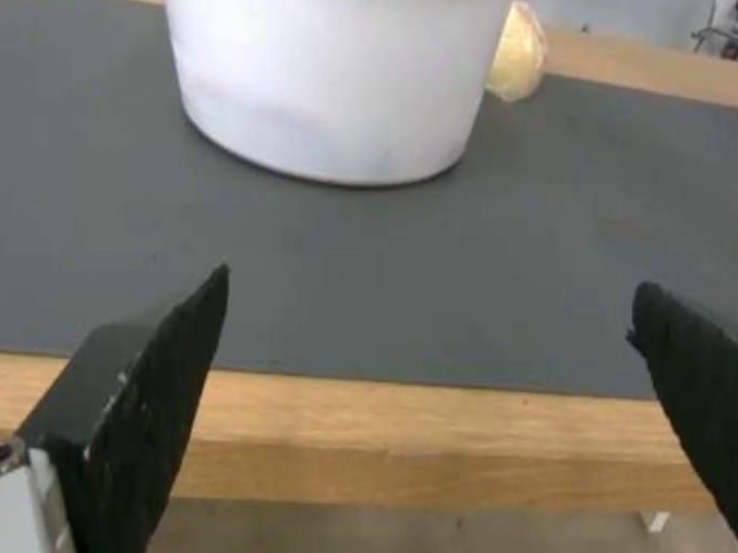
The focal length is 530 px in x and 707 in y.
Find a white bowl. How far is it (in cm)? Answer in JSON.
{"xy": [336, 28], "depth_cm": 25.1}
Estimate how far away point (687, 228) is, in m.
0.347
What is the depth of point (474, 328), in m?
0.236
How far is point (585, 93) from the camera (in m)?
0.522
